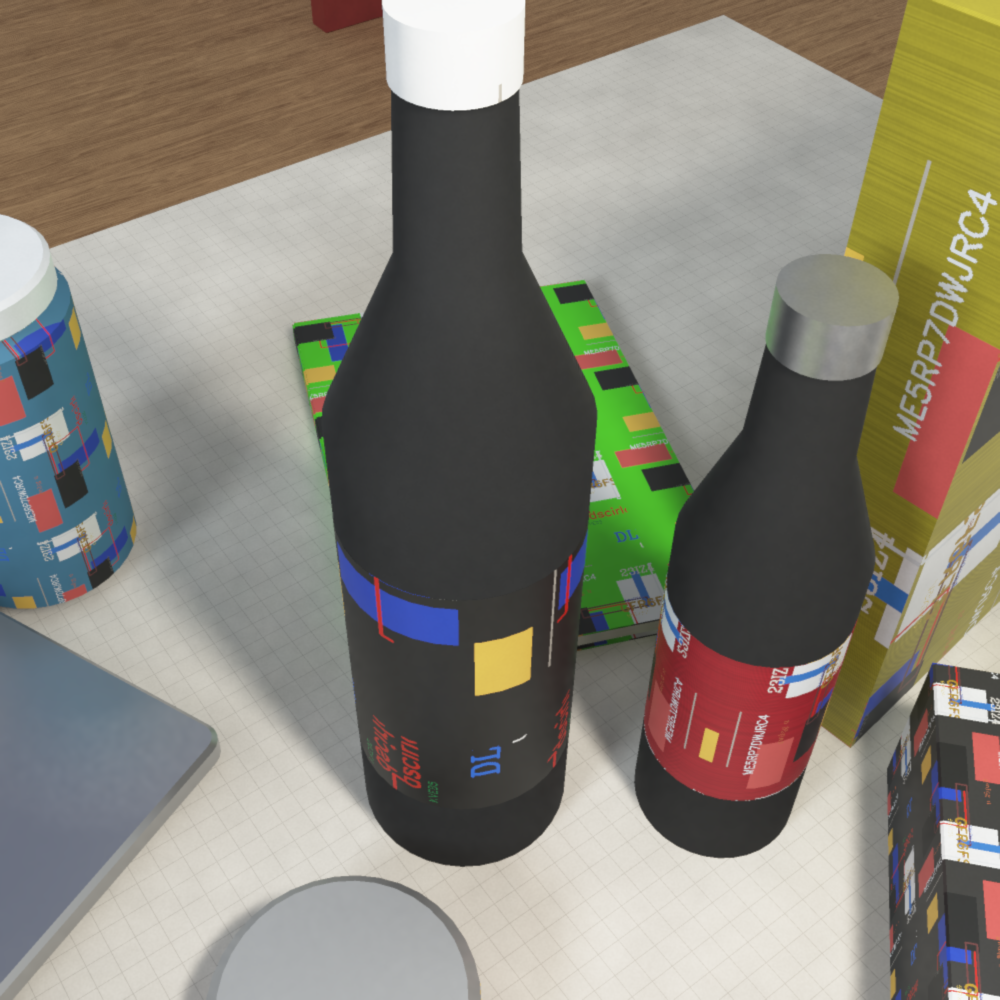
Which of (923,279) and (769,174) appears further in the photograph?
(769,174)

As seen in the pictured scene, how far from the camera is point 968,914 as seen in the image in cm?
36.8

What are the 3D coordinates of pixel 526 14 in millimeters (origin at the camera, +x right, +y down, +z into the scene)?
(59, -1074, 2772)

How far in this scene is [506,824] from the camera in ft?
1.434

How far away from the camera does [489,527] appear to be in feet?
1.067

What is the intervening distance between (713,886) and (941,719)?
0.101 meters

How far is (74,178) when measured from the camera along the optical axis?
2.281m

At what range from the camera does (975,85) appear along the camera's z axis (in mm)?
314

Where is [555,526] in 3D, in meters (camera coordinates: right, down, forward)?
(0.015, 0.007, 0.339)

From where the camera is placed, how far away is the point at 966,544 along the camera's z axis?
0.441m

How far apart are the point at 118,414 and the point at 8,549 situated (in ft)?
0.446

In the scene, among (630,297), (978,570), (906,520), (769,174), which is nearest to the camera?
(906,520)

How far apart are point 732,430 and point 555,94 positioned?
0.345m

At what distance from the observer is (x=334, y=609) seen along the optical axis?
535 mm

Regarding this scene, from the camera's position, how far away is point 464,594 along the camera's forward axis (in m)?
0.343

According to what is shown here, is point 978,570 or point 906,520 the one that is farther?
point 978,570

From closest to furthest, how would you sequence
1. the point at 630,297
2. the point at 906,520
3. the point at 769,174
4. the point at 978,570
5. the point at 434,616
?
the point at 434,616, the point at 906,520, the point at 978,570, the point at 630,297, the point at 769,174

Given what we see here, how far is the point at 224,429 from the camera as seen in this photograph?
0.613 metres

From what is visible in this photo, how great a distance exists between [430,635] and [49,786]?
19.0 cm

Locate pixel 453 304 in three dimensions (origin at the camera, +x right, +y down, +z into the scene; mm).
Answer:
(-11, -47, 299)

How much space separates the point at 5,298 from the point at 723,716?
0.923ft

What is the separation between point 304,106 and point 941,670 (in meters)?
2.273
